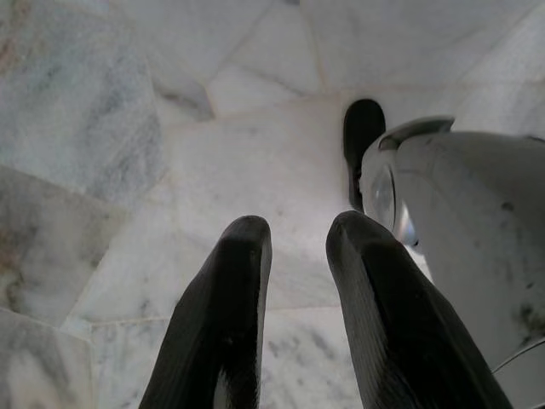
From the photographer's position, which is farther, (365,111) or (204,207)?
(204,207)

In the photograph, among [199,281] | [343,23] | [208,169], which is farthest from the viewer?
[208,169]

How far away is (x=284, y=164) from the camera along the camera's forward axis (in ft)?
2.076

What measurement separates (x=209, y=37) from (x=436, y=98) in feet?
1.307

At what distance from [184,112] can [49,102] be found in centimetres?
25.7

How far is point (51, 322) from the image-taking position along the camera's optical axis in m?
0.752

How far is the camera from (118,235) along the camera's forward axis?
0.692 metres

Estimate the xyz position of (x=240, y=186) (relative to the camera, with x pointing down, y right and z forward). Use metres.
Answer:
(-0.033, -0.065, 0.649)

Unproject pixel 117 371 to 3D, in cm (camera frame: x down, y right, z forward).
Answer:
(37.4, -35.3, 77.1)

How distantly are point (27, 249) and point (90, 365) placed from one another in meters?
0.294

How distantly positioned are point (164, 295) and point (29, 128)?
1.360 ft

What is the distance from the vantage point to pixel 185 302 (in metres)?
0.066

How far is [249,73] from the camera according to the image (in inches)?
23.56

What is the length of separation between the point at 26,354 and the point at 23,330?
6.1 centimetres

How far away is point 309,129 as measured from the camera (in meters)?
0.614

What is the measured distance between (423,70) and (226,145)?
0.361 meters

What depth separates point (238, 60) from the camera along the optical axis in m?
0.595

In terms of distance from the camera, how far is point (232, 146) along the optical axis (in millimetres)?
632

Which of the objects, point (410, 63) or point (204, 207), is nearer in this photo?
point (410, 63)

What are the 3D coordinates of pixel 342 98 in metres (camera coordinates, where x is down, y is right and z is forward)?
(-0.182, 0.116, 0.596)

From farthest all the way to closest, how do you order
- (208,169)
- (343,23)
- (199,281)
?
(208,169) → (343,23) → (199,281)

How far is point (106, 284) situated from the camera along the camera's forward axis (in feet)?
2.362

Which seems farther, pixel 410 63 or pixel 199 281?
pixel 410 63
